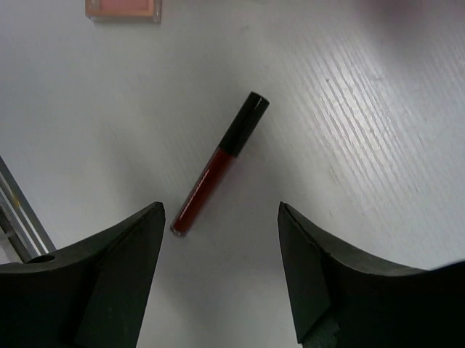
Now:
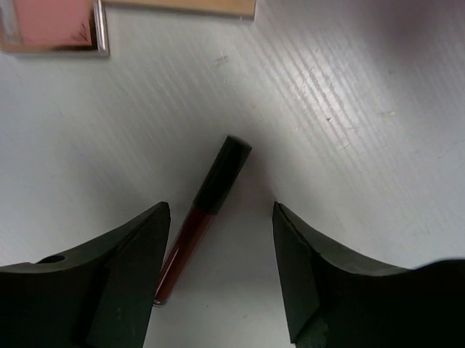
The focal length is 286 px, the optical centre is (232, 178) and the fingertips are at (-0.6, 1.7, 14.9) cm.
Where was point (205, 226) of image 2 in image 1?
[227, 166]
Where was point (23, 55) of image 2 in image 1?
[99, 19]
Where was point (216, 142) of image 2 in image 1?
[238, 101]
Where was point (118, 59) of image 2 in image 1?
[165, 26]
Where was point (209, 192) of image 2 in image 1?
[231, 136]
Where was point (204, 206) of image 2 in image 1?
[227, 148]
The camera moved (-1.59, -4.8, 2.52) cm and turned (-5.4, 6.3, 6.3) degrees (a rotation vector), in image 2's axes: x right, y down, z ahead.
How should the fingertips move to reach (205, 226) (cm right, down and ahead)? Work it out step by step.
Match in image 1: (227, 166)
Lens distortion: small
With the camera's turn undone = (227, 166) rotated by (5.4, -6.3, -6.3) degrees = (192, 141)
Shift in y = 141 − 226 = -85 px
Pixels from centre = 141 − 178 = -37 px
Depth = (focal length × move down − pixels from centre × move ahead) / shift = (286 × (-4.8) − (-37) × 2.52) / (-85) = (-1372.8 − (-93.24)) / (-85) = -1279.56 / (-85) = 15.1 cm
Right of the camera = (x − centre x) × depth / focal length = (205 − 232) × 15.1 / 286 = -1.4 cm
Down from the camera = (y − centre y) × depth / focal length = (226 − 178) × 15.1 / 286 = 2.5 cm
Offset = (right, down, depth) − fingertips = (-1.4, 2.5, 15.1) − (-0.6, 1.7, 14.9) = (-0.8, 0.8, 0.2) cm
Between the fingers? yes
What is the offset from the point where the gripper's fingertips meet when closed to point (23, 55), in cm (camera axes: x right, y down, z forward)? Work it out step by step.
Match in image 1: (99, 19)
Lens distortion: small
With the camera's turn undone = (99, 19) rotated by (5.4, -6.3, -6.3) degrees = (28, -11)
Shift in y = -11 − 55 = -66 px
Pixels from centre = -11 − 178 = -189 px
Depth = (focal length × move down − pixels from centre × move ahead) / shift = (286 × (-4.8) − (-189) × 2.52) / (-66) = (-1372.8 − (-476.28)) / (-66) = -896.52 / (-66) = 13.6 cm
Right of the camera ≈ -10.1 cm
Down from the camera ≈ -5.9 cm
Offset = (right, down, depth) − fingertips = (-10.1, -5.9, 13.6) − (-0.6, 1.7, 14.9) = (-9.5, -7.6, -1.3) cm
Between the fingers? no
